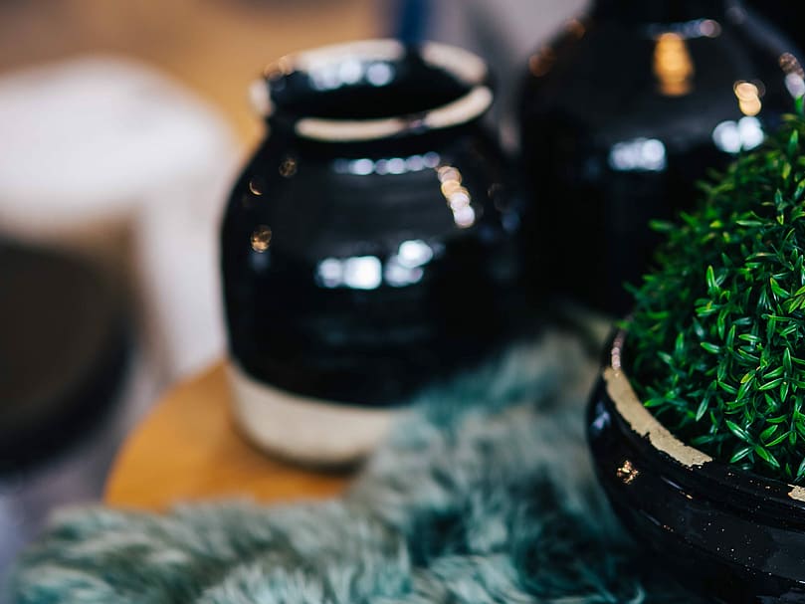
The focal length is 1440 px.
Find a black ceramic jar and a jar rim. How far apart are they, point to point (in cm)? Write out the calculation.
Black ceramic jar: at (362, 243), depth ~ 63.4 cm
Jar rim: at (389, 124), depth ~ 63.7 cm
Offset in the image plane ~ 5.4 cm
Depth offset = 63.7 - 63.4 = 0.3 cm
Distance = sqrt(offset in the image plane**2 + depth offset**2) = sqrt(5.4**2 + 0.3**2) = 5.4 cm
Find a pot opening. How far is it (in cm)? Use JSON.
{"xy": [373, 90], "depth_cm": 71.2}
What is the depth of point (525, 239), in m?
0.682
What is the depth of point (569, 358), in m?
0.705
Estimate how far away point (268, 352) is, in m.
0.661
